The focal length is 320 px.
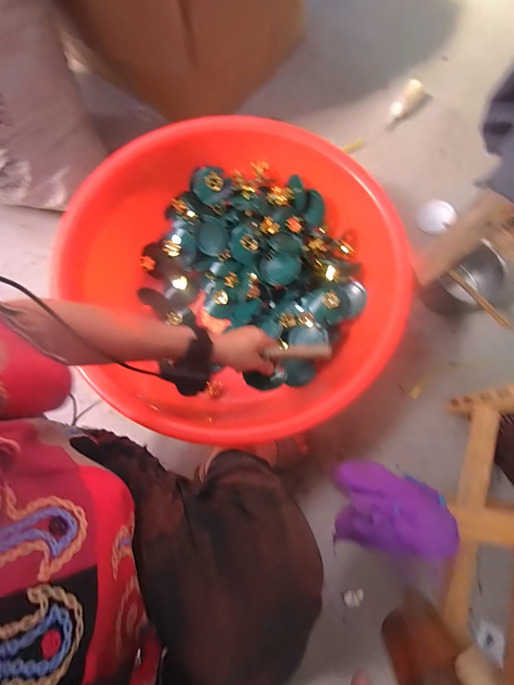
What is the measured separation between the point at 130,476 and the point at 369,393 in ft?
1.638

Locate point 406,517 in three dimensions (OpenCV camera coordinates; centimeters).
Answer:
(14.8, 17.4, 31.3)

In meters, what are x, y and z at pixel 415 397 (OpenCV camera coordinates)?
(0.325, 0.112, 0.647)

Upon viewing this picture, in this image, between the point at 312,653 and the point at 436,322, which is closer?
the point at 312,653

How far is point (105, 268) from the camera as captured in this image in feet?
2.014

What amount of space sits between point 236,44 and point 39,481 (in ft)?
3.121

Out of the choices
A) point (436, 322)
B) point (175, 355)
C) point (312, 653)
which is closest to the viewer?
point (175, 355)

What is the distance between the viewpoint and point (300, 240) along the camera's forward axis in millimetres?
629

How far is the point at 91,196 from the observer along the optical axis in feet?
1.834

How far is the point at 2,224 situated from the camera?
713 mm

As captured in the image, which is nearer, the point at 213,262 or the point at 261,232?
the point at 261,232

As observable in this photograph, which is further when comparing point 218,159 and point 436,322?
point 436,322

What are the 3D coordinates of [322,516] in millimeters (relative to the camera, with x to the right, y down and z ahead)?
(124, 328, 596)

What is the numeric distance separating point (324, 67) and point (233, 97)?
24.9cm

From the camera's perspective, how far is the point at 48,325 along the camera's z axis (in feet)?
1.104

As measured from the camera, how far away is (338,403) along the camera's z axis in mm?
475

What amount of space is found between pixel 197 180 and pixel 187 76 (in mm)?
342

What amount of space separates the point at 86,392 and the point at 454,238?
0.704 meters

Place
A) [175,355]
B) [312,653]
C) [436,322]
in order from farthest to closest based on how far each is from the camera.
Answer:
[436,322], [312,653], [175,355]

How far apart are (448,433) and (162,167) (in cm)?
77.6

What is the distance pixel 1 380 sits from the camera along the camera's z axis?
0.749 feet

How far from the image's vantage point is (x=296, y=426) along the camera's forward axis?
469 millimetres

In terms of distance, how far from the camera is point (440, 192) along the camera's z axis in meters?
0.757
